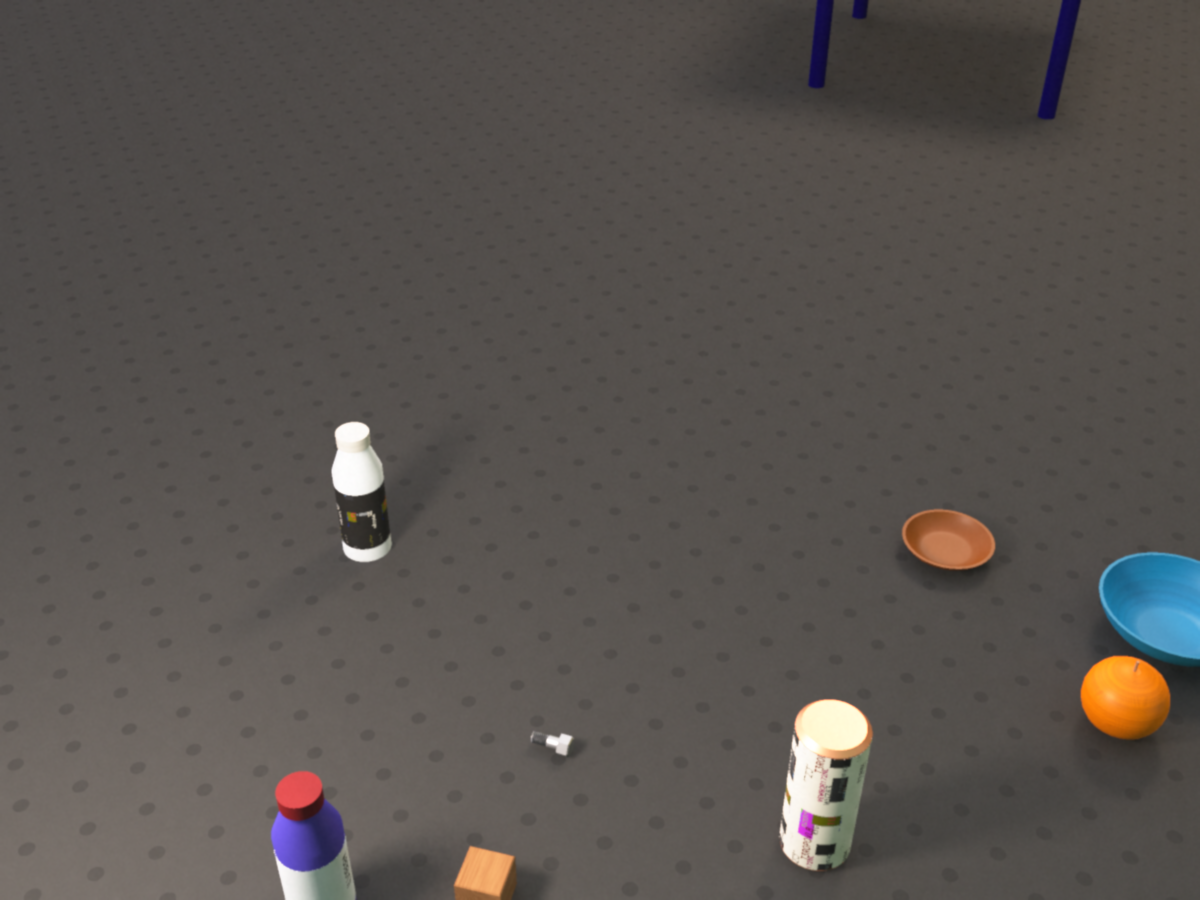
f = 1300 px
Of the cube @ (486, 876) and the bottle @ (360, 495), nearest the camera position is the cube.
Between the bolt @ (555, 742) and the bowl @ (948, 539), the more distant from the lens is the bowl.
The real-world distance between the bottle @ (360, 495) and the bolt @ (555, 742) is approximately 30 cm.
In camera coordinates, the surface at (1121, 607) has a depth of 117 cm.
Of the surface at (347, 447) and the surface at (468, 873), the one nearer the lens is the surface at (468, 873).
Between the surface at (964, 528) and the surface at (870, 702), the lens is nearest to the surface at (870, 702).
In camera coordinates, the surface at (47, 609) has a depth of 118 cm.
The distance between the lens and the surface at (1094, 715) is 105 cm.
